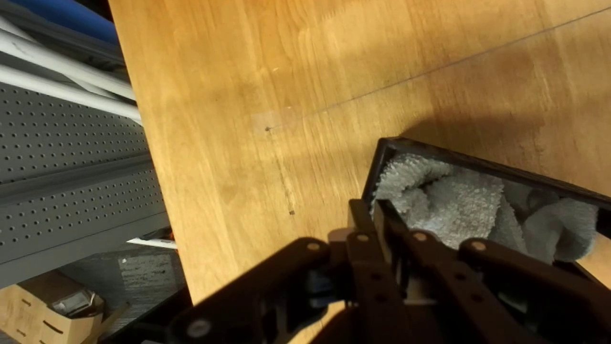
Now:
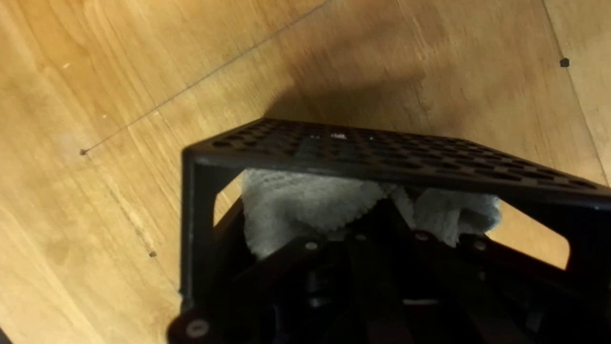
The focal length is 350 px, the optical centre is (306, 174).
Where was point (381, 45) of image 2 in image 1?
[511, 94]
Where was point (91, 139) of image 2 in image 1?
[276, 121]
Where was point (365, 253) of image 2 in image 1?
on the gripper
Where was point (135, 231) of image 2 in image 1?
[285, 192]
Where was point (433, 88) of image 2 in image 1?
[549, 135]
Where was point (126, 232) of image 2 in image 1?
[278, 192]
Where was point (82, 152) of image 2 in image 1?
[266, 128]
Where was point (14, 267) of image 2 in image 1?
[197, 197]
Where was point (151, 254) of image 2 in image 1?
[290, 212]
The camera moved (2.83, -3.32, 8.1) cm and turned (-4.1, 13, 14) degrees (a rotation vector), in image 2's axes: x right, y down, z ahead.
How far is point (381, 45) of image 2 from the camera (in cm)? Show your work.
Match in image 1: (511, 94)
Lens distortion: small
Without the rotation = (511, 94) rotated by (4.1, -13, -14) degrees = (394, 41)
Shift in x = 394 - 381 = 13 px
Pixels from centre = 394 - 306 = 88 px
Depth = (focal length * move right - pixels from centre * move ahead) / shift = (350 * 2.83 - 88 * 8.1) / 13 = (990.5 - 712.8) / 13 = 277.7 / 13 = 21.4 cm
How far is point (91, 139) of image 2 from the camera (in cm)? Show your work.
Match in image 1: (276, 121)
Lens distortion: small
Without the rotation = (276, 121) rotated by (4.1, -13, -14) degrees = (177, 111)
Shift in x = 177 - 91 = 86 px
Pixels from centre = 177 - 306 = -129 px
Depth = (focal length * move right - pixels from centre * move ahead) / shift = (350 * 2.83 - (-129) * 8.1) / 86 = (990.5 - (-1044.9)) / 86 = 2035.4 / 86 = 23.7 cm
